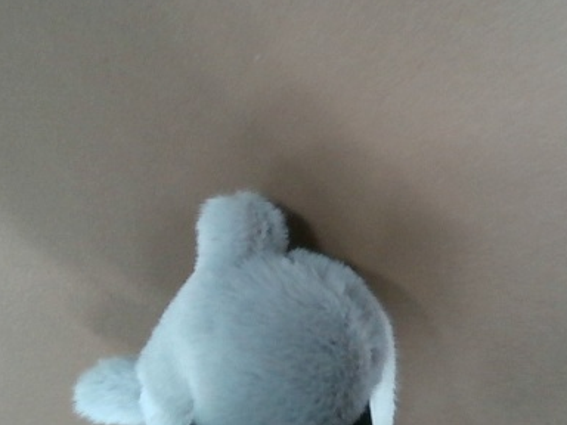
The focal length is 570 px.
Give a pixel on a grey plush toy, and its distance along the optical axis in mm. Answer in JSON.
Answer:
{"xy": [275, 350], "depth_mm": 131}

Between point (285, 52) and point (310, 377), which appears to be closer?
point (310, 377)

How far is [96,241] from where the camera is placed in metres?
0.192

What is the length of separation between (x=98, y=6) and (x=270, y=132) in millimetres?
59

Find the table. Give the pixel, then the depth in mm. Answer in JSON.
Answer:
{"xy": [552, 86], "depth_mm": 134}

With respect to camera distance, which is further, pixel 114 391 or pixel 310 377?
pixel 114 391

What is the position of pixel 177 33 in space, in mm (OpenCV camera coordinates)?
(-28, -49, 158)

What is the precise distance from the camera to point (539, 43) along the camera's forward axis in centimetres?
13.2

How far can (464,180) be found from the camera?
149 millimetres

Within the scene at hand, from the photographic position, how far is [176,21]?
0.157 meters

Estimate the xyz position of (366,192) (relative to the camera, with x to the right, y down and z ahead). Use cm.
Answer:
(2.3, -0.5, 15.8)

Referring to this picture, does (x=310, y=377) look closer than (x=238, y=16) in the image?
Yes

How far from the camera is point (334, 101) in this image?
5.98 inches

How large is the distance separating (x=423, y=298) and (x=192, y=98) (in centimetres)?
8.8

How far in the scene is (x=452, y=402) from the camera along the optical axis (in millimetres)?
174

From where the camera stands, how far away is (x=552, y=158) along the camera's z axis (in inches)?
5.52

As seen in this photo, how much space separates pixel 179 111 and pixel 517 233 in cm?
10.0

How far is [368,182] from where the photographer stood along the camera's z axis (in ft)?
0.516

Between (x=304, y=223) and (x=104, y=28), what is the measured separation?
79mm
